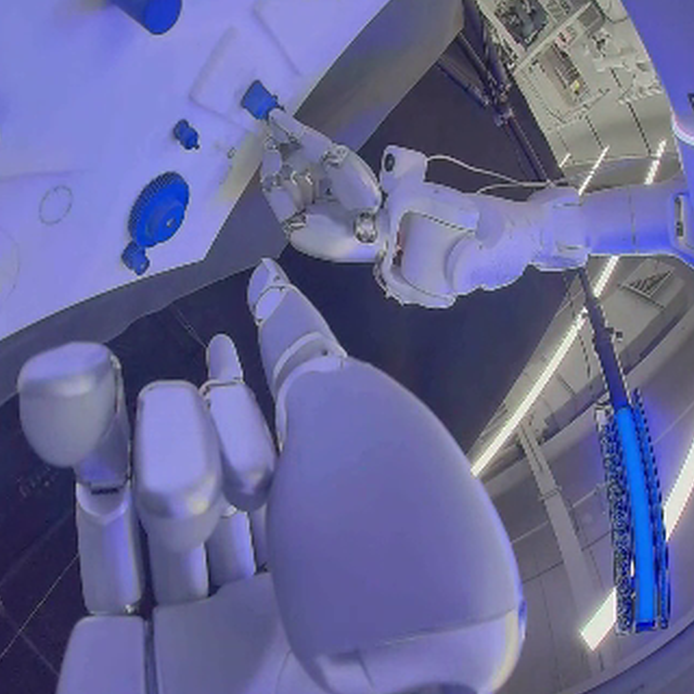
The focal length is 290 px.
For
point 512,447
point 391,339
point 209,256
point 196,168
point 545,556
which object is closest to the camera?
point 196,168

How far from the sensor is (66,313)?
0.178m

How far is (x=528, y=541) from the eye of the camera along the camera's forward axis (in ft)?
6.811

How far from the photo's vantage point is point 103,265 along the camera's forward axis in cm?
19.3

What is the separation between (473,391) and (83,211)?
1.079 m

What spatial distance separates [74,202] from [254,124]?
0.588ft

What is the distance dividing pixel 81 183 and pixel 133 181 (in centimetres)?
4.8

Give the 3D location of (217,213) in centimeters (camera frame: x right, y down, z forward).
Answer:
(-15.7, -13.9, 33.3)

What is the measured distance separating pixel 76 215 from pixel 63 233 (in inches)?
0.52

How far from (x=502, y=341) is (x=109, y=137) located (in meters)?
1.074

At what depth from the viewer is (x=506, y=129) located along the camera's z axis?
62.3cm

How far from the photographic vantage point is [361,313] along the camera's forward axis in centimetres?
91.5

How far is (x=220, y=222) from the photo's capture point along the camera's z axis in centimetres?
35.3

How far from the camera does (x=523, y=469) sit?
246.5 centimetres

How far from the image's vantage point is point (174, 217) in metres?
0.220

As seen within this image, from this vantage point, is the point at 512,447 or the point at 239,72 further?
the point at 512,447

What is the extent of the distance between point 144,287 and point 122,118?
20.0cm

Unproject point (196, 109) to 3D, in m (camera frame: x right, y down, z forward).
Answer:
(-0.107, -0.150, 0.179)

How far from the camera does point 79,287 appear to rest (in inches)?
6.98

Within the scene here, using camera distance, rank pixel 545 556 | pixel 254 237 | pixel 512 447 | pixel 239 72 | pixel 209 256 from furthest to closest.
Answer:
pixel 512 447 > pixel 545 556 > pixel 254 237 > pixel 209 256 > pixel 239 72

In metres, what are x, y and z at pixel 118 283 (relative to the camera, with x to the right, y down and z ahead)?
(-0.222, -0.058, 0.229)

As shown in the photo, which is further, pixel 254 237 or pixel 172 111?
pixel 254 237

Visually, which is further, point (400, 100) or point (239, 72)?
point (400, 100)
